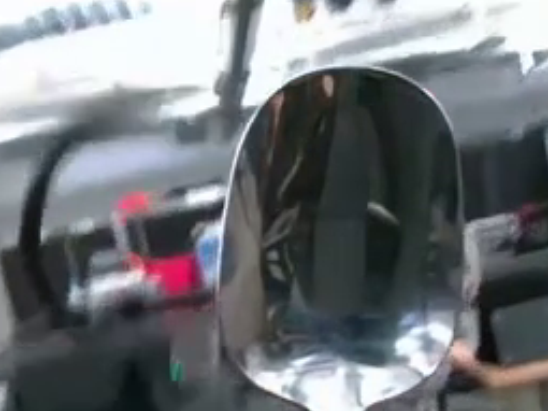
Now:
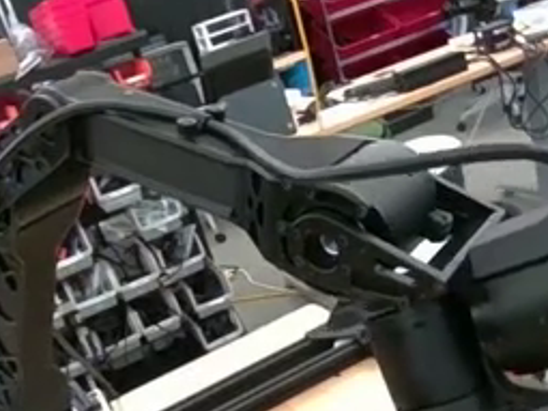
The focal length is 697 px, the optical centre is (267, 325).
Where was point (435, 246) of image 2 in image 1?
out of view
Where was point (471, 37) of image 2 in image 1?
out of view
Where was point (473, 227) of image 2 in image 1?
moved
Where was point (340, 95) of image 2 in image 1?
out of view
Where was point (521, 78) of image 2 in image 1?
out of view
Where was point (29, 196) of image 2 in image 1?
moved
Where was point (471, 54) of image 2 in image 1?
out of view
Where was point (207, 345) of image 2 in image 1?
out of view
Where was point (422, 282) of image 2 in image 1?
out of view
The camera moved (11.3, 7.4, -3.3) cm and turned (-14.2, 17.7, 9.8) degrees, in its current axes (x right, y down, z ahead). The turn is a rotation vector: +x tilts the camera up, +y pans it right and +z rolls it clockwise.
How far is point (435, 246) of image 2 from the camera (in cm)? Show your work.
Match in image 1: out of view, so can't triangulate
Depth by eye ~ 31.4 cm
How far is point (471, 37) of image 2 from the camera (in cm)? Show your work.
Match in image 1: out of view, so can't triangulate
Depth by eye ~ 266.2 cm
